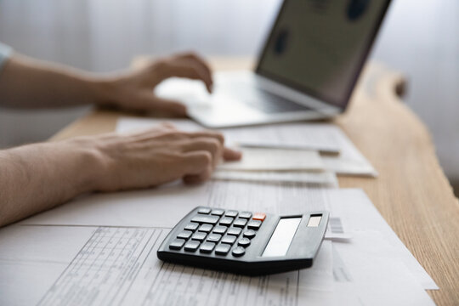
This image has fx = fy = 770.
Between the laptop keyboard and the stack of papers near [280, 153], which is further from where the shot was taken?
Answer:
The laptop keyboard.
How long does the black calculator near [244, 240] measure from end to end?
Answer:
13.0 cm.
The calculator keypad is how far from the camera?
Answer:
64.3 cm.
